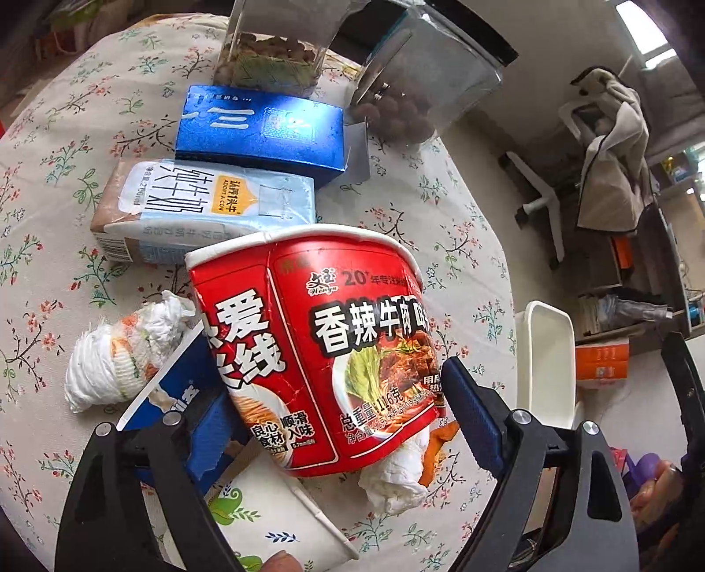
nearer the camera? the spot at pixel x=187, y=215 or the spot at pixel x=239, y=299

the spot at pixel x=239, y=299

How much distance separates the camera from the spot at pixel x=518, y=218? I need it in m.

0.908m

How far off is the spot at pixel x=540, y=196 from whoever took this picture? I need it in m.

1.023m

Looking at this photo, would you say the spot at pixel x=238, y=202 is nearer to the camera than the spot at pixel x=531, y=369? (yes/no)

yes

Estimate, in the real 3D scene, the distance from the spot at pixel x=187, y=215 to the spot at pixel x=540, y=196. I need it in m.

1.436m

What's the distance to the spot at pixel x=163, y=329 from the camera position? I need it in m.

0.100m

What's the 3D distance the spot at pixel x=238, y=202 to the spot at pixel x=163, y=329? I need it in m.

0.071m

